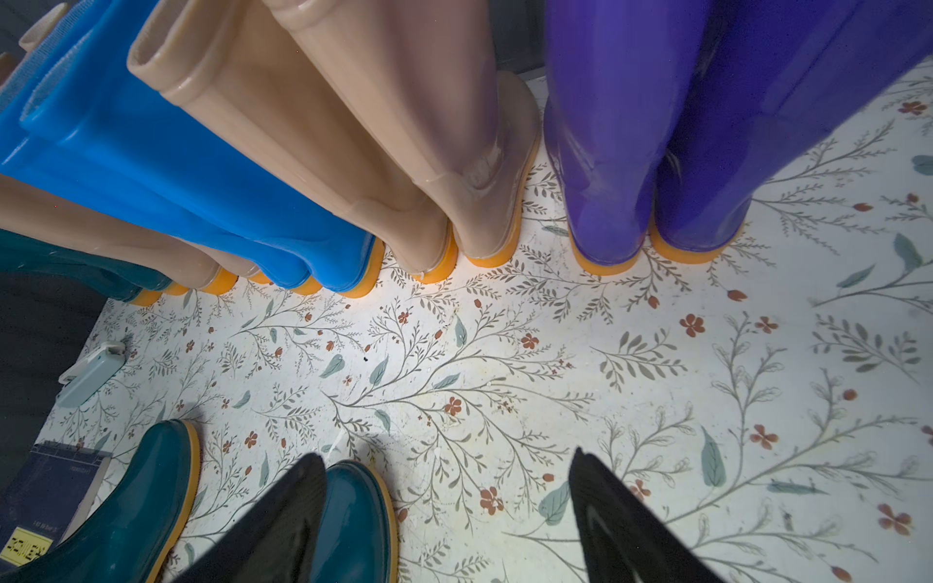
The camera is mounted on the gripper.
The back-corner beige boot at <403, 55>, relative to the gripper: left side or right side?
left
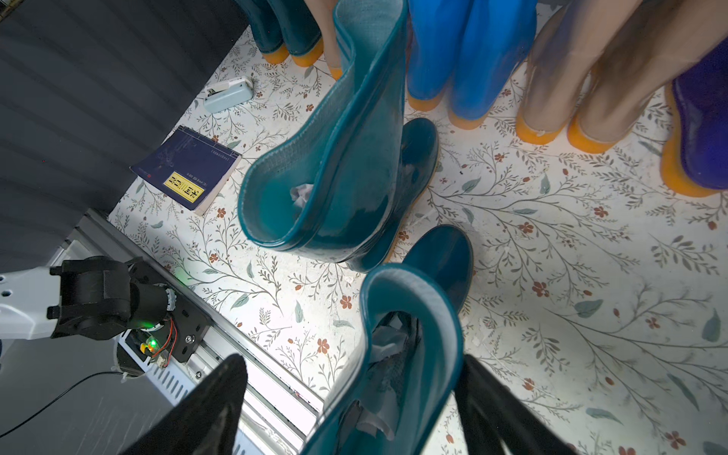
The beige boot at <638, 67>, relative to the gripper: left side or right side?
right
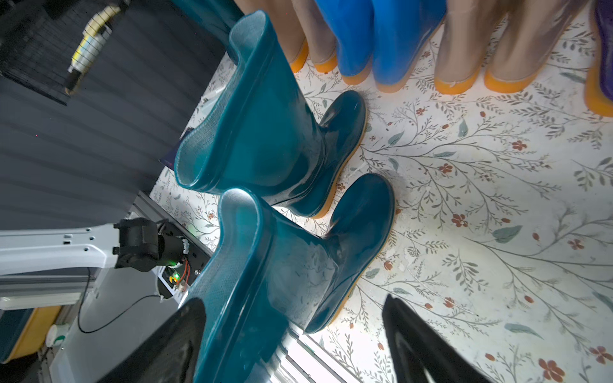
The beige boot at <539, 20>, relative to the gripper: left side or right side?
right
